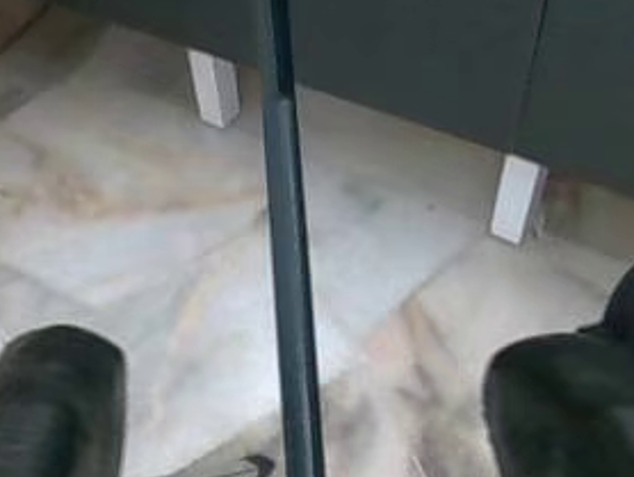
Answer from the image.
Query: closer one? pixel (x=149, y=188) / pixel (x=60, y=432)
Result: It's pixel (x=60, y=432).
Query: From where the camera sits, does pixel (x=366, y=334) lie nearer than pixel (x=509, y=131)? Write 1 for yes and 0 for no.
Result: 0
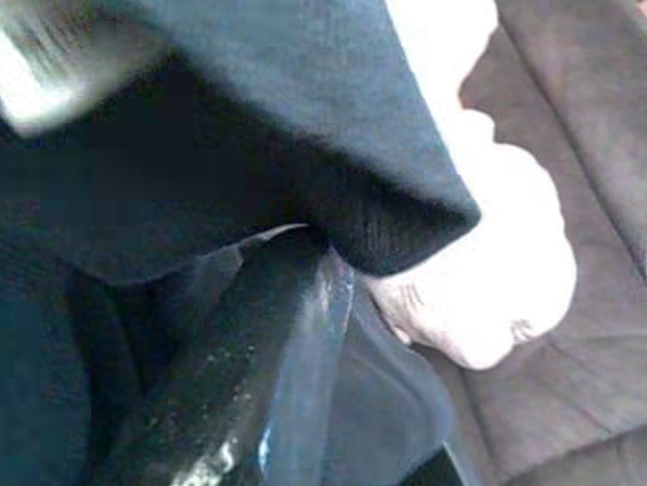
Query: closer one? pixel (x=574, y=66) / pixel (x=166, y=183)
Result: It's pixel (x=166, y=183).
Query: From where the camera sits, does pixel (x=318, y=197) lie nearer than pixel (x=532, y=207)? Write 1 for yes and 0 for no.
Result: 1
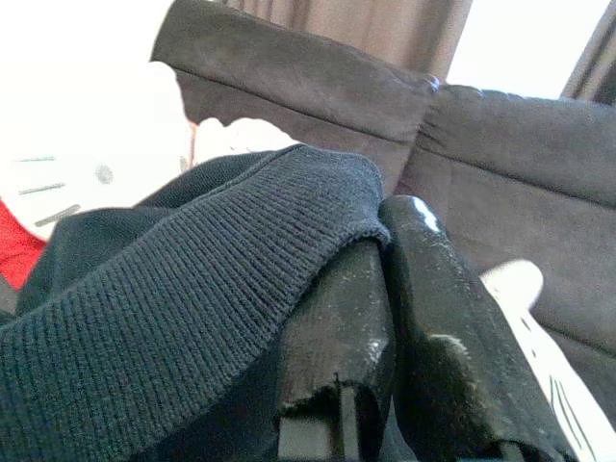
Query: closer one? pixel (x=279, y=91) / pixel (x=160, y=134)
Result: It's pixel (x=160, y=134).
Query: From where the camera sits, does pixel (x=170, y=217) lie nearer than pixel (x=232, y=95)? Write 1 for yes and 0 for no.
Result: 1
